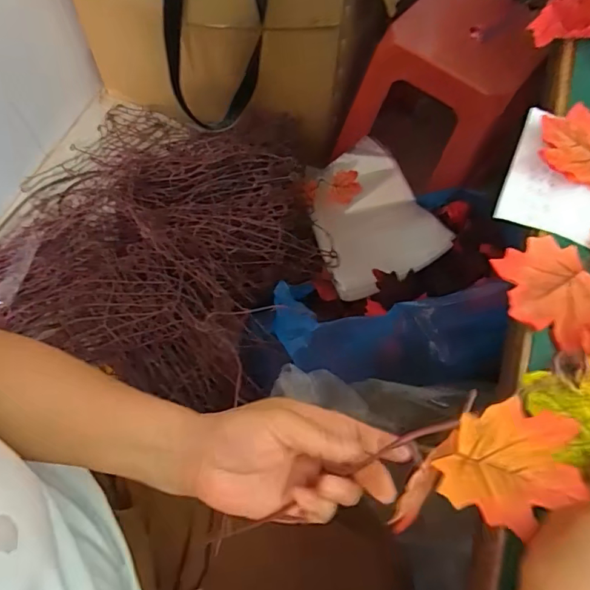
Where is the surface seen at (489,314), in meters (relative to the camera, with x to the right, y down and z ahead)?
(0.316, 0.025, 0.798)

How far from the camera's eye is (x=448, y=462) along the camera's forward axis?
1.089ft

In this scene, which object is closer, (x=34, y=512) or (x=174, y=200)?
(x=34, y=512)

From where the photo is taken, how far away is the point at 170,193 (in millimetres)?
1057

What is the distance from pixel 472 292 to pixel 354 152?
1.612 feet

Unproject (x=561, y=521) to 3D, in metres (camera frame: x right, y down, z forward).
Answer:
(0.160, 0.134, 0.312)

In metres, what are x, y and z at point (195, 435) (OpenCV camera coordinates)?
(-0.067, 0.090, 0.322)

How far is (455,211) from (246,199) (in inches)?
17.93

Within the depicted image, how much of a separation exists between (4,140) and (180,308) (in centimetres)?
71.6

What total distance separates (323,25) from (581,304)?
709 millimetres

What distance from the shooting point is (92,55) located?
1185 millimetres

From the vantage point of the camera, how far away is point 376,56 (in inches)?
37.14

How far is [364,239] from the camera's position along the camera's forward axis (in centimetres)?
101.5

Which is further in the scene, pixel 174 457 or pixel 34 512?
pixel 174 457

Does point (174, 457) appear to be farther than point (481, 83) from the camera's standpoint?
No

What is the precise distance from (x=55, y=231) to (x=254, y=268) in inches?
19.29

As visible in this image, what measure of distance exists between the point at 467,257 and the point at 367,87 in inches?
16.84

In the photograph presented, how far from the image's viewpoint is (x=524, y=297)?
1.291ft

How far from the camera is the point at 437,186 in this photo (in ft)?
3.454

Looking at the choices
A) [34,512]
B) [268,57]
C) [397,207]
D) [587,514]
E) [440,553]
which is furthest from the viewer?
[397,207]

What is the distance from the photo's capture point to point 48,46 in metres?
1.006

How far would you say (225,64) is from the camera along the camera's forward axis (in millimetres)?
950

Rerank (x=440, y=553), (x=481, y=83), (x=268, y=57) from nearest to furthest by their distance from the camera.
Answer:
(x=440, y=553) < (x=481, y=83) < (x=268, y=57)
